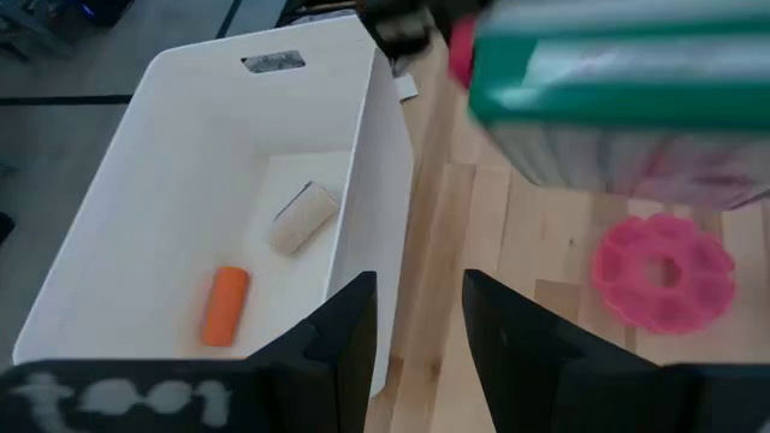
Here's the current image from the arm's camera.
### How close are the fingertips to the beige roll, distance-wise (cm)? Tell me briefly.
44.5 cm away.

